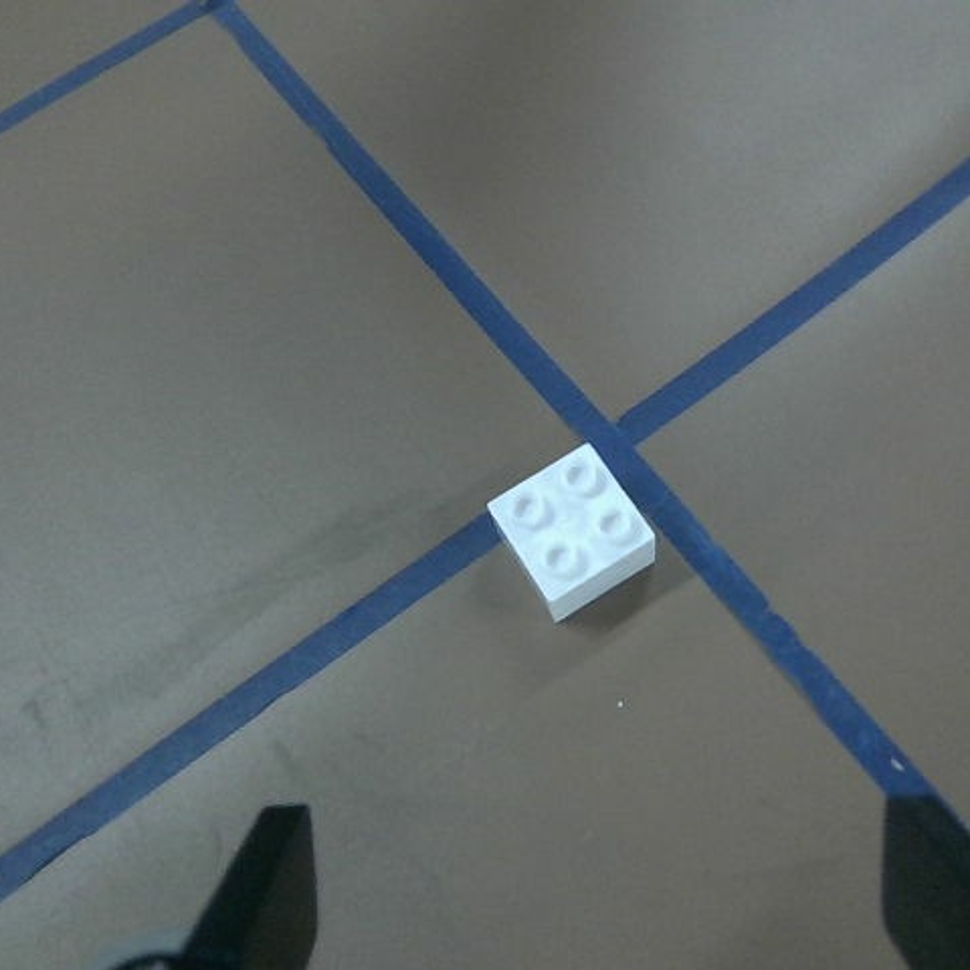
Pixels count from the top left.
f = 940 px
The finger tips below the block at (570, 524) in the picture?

Yes.

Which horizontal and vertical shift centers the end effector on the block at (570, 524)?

To point right at the block at (570, 524), I need to shift 1 mm to the left and 40 mm up.

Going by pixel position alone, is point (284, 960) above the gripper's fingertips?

No.

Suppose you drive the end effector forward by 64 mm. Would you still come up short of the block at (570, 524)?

yes

